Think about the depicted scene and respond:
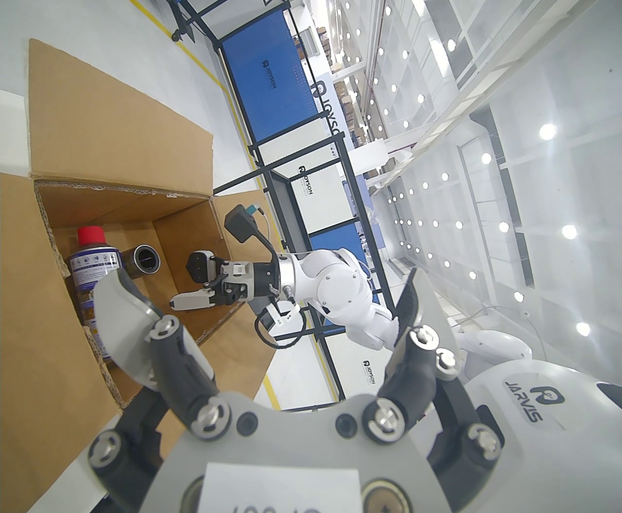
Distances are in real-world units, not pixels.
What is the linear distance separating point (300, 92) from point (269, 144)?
761 millimetres

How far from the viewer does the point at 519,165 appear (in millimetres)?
3723

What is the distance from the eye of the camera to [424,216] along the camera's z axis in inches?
226.95

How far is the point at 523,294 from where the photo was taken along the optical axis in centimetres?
425.9

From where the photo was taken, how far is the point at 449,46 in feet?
11.624

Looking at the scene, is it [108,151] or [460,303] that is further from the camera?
[460,303]

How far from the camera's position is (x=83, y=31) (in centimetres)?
111.1

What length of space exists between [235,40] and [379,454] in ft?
14.145

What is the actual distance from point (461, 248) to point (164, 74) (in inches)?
234.71

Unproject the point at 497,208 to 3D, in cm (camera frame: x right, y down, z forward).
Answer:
(383.7, -99.8, 425.6)

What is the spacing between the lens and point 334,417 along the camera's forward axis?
5.7cm

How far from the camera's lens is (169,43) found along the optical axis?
6.383 ft

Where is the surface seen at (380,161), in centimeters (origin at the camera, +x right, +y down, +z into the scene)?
(168.1, -200.5, 461.2)

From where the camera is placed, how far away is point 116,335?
0.245 ft

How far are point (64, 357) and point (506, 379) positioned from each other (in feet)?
1.647

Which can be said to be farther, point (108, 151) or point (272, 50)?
point (272, 50)

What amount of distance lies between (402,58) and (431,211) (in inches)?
127.98

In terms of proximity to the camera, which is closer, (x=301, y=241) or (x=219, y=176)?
(x=301, y=241)

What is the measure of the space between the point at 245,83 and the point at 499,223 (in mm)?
5072

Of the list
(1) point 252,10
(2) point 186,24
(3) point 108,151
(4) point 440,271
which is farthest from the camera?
(4) point 440,271

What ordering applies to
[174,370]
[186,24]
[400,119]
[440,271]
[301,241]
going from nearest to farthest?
1. [174,370]
2. [301,241]
3. [186,24]
4. [400,119]
5. [440,271]

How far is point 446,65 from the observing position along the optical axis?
143.75 inches

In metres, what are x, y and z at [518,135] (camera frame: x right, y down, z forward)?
(3.673, -2.080, 3.559)
